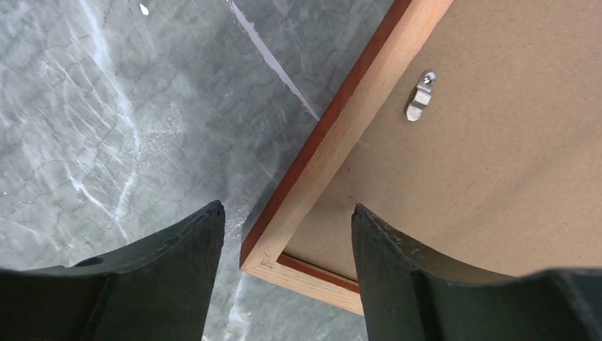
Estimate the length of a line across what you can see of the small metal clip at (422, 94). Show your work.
True size ≈ 2.4 cm
Endpoints: (411, 121), (432, 70)
Apparent size = √((432 − 411)² + (121 − 70)²) = 55 px
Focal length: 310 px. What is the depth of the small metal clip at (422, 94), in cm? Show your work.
Distance = focal length × true size / apparent size = 310 × 2.4 / 55 = 13.5 cm
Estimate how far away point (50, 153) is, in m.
0.136
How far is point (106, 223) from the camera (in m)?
0.154
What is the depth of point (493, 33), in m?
0.132
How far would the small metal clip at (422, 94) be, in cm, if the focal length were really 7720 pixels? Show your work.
Distance = focal length × true size / apparent size = 7720 × 2.4 / 55 = 336.9 cm
